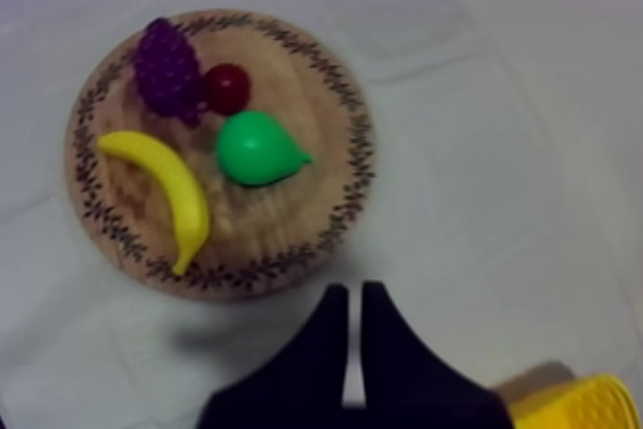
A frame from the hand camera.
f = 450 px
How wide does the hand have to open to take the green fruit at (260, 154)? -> Approx. 6.2 cm
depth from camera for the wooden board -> Approx. 38.8 cm
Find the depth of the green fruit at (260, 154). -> Approx. 34.9 cm
